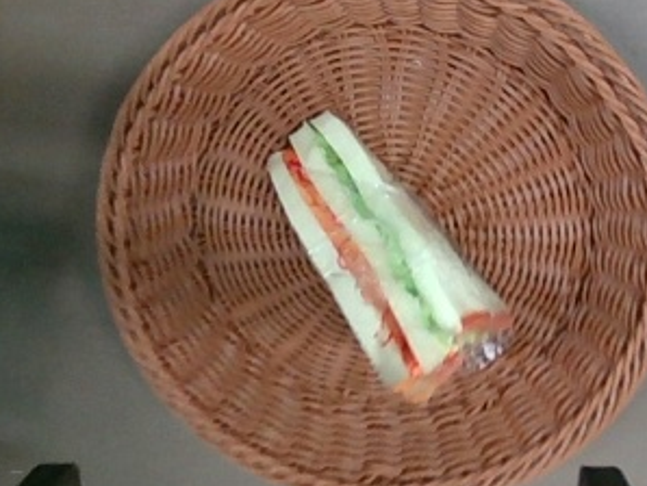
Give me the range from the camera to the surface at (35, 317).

526 mm

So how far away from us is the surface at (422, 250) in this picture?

376 mm

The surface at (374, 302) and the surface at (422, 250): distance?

32 mm

